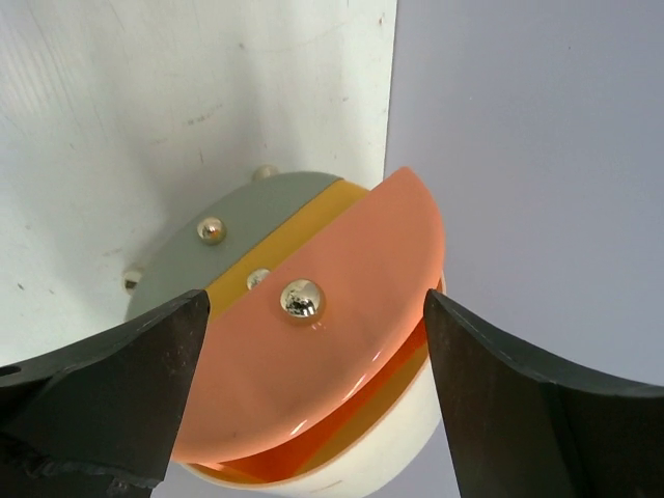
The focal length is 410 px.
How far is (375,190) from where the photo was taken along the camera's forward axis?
242 mm

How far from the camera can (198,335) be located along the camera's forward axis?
142 millimetres

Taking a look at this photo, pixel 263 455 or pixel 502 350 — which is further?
pixel 263 455

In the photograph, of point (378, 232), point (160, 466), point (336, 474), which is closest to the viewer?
point (160, 466)

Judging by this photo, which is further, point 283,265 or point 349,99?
point 349,99

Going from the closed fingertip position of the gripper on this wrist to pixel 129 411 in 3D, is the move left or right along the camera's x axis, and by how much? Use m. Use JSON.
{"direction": "left", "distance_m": 0.041}

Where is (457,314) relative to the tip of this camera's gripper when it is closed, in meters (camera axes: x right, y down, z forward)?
(0.042, 0.001, -0.032)

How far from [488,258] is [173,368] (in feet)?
1.33

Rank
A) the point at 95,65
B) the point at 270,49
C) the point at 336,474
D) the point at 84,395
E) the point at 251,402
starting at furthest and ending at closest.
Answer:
the point at 270,49 > the point at 95,65 > the point at 336,474 > the point at 251,402 > the point at 84,395

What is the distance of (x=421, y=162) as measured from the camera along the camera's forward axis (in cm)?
47.3

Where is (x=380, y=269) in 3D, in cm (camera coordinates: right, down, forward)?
(2.4, 0.7, 20.6)

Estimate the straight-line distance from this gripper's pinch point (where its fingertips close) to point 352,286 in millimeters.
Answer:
57

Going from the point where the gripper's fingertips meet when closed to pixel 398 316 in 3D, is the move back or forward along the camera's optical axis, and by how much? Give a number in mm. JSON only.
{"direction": "forward", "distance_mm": 40}

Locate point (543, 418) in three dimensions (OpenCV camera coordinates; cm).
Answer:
(3.5, 2.7, 6.7)

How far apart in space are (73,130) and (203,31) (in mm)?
119

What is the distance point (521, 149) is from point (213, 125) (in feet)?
0.91

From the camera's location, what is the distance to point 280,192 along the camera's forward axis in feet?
1.13

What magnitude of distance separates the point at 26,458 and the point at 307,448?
0.18 metres

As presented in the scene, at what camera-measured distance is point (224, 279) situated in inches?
11.83

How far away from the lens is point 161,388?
4.37 inches

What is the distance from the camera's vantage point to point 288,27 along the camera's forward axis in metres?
0.34

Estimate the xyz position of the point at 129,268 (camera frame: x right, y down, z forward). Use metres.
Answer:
(-0.183, 0.012, 0.364)

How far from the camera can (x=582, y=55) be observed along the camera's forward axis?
0.30 metres

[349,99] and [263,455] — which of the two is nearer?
[263,455]

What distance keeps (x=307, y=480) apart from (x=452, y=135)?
1.143 ft

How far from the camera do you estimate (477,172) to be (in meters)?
0.42

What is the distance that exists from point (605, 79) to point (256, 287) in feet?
0.96
